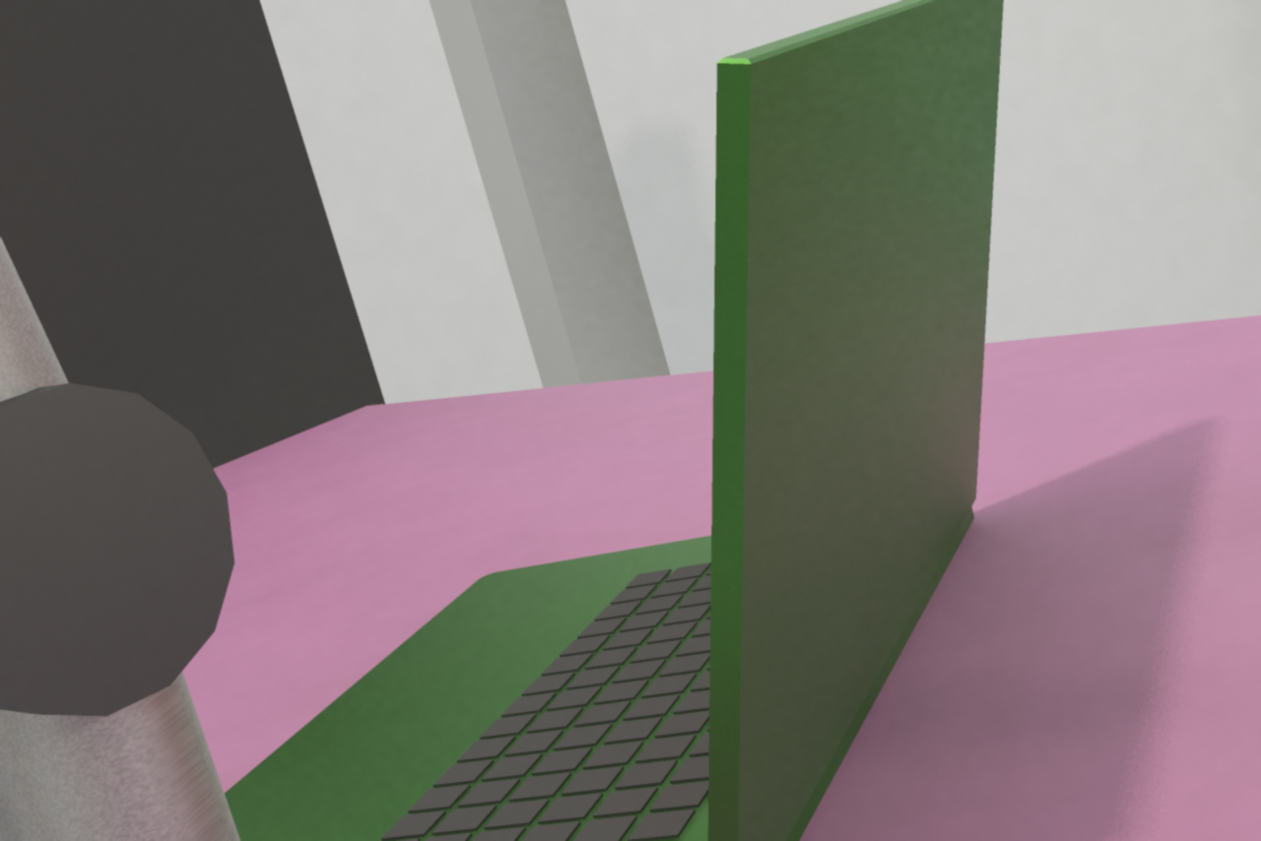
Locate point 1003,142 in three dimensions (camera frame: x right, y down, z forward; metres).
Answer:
(0.666, -0.497, 3.295)

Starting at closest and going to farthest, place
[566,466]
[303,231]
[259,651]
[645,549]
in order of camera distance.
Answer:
[645,549]
[259,651]
[566,466]
[303,231]

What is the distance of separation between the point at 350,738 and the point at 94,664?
1.041 feet

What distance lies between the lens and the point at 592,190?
2310 millimetres

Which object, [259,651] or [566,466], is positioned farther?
[566,466]

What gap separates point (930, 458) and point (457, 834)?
226mm

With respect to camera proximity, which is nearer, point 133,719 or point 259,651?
point 133,719

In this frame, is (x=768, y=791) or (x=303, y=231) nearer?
(x=768, y=791)

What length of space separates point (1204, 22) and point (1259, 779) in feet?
9.516

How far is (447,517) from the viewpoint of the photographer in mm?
1098

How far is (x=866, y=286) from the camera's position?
548 mm

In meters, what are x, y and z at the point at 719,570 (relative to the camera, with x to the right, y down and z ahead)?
(0.022, 0.037, 0.449)

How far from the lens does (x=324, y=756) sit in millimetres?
690

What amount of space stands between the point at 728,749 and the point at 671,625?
0.263m

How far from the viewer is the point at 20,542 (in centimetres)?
38.3

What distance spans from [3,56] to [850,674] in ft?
4.239

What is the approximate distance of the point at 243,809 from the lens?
0.657 metres

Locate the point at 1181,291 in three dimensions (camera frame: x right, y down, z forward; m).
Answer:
(0.982, -0.229, 3.286)

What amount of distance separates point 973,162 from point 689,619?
209mm

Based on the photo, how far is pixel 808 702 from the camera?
52.9cm

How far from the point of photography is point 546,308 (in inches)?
89.75

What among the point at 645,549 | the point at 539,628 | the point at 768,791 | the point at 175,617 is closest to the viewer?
the point at 175,617

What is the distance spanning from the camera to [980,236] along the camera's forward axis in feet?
2.429
